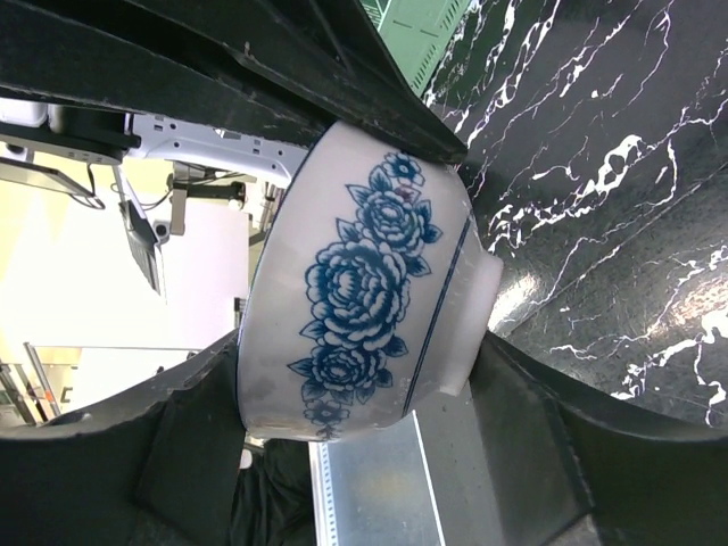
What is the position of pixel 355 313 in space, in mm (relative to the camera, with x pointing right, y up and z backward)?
(-3, -9, -108)

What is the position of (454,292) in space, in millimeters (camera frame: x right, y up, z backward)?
(23, -4, -118)

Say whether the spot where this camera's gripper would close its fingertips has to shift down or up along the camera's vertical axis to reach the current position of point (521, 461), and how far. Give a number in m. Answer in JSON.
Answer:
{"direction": "down", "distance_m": 0.022}

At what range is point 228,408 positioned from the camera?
114 mm

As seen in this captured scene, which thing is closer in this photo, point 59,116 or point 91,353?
point 59,116

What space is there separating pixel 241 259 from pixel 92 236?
79.9 cm

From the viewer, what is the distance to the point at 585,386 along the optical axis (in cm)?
9.4

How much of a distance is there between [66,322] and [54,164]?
5.686 feet

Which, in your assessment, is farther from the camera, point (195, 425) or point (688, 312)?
point (688, 312)

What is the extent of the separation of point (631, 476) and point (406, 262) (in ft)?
0.215

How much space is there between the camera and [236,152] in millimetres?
502

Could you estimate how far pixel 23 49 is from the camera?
0.327ft

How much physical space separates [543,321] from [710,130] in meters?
0.171

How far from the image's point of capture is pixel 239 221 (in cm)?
283.6

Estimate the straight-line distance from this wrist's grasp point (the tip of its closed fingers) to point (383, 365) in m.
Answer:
0.036

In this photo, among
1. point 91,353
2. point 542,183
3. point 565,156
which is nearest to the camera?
point 565,156

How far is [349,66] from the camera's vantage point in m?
0.119

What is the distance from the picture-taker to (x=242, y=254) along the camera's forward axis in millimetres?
2731

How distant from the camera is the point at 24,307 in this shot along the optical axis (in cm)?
208.0

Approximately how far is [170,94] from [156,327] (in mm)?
2408

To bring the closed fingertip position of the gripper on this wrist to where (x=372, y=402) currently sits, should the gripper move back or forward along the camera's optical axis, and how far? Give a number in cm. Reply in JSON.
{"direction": "back", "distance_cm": 3.0}

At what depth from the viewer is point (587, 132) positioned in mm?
337

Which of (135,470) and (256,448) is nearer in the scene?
(135,470)

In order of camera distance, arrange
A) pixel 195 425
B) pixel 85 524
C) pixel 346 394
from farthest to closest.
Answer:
pixel 346 394 > pixel 195 425 > pixel 85 524

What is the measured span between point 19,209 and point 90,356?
90.3 cm

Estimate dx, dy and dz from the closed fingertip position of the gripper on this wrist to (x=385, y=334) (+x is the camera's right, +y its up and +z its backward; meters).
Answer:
(0.006, 0.005, 0.039)

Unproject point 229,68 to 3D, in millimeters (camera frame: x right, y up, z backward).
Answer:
(-38, 57, -120)
